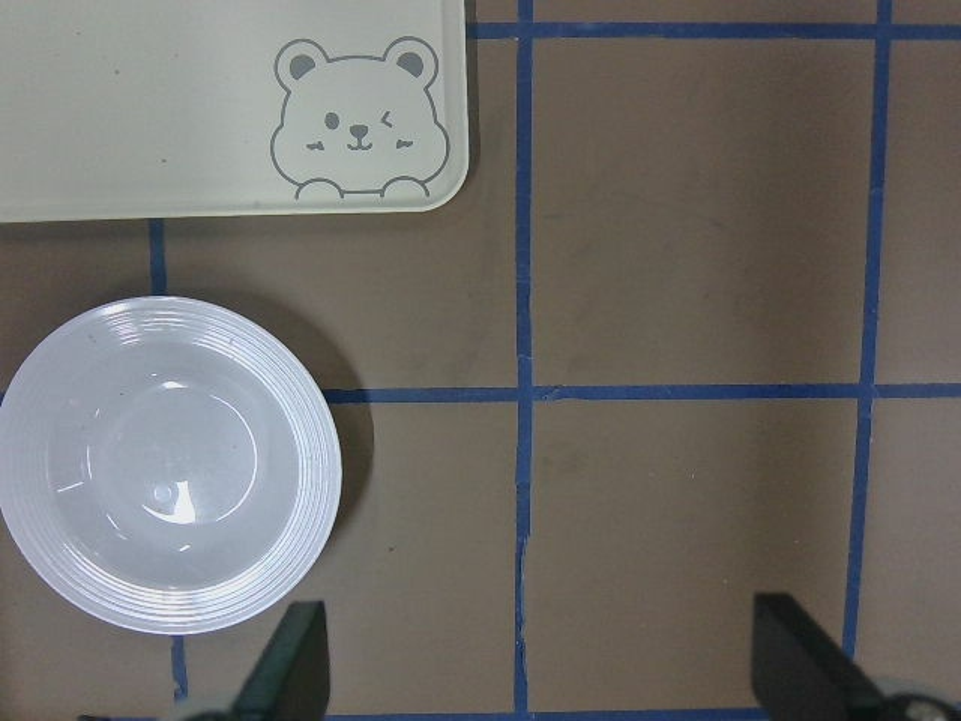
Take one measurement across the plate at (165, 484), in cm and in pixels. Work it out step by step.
Actual span ≈ 22.5 cm
Opposite edges: (171, 298), (171, 634)
Apparent span = 634 − 298 = 336 px
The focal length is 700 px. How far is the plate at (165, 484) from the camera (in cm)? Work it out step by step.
Distance from the camera = focal length × actual span / apparent span = 700 × 22.5 / 336 = 46.9 cm
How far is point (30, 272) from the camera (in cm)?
46.3
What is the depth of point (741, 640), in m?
0.51
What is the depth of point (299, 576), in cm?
46.7
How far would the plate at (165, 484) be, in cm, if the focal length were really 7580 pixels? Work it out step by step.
Distance from the camera = focal length × actual span / apparent span = 7580 × 22.5 / 336 = 507.6 cm
